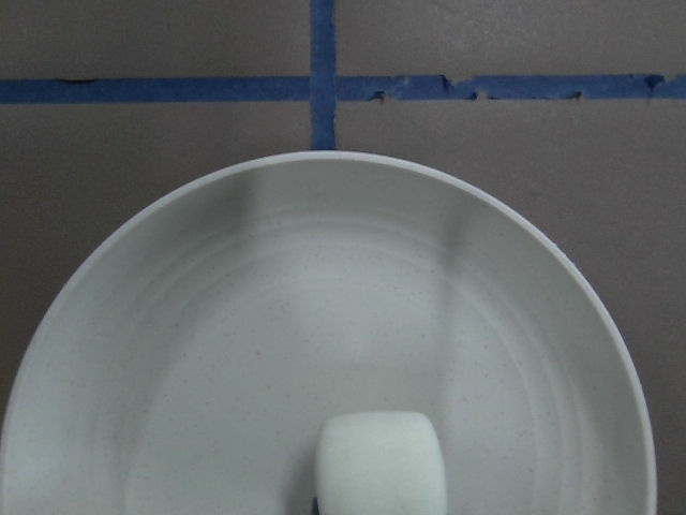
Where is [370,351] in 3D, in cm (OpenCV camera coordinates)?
(1.0, 3.2, 17.7)

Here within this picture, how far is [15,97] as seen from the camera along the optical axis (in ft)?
0.626

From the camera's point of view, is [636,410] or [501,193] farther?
[501,193]

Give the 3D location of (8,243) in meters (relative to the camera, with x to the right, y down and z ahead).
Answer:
(-0.125, -0.006, 0.185)

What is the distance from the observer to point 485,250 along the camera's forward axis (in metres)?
0.171

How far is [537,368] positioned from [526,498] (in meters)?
0.044

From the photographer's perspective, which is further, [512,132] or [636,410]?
[512,132]

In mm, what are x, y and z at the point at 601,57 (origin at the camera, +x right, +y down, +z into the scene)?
(100, -79, 193)

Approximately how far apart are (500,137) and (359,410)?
0.114m

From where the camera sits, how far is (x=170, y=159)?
0.188 m

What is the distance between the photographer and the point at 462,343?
177 millimetres

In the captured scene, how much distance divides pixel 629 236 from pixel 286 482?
15.3 cm

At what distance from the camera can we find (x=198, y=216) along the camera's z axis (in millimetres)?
166

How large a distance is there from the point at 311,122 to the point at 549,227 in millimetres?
98

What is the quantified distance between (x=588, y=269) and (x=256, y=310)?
12.3 cm

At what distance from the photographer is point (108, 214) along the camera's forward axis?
0.186 meters

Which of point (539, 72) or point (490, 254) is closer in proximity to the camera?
point (490, 254)

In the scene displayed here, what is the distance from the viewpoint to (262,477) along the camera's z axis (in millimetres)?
173

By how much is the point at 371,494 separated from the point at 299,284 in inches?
2.89

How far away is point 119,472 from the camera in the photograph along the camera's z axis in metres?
0.170

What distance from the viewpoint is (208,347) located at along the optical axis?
0.177m
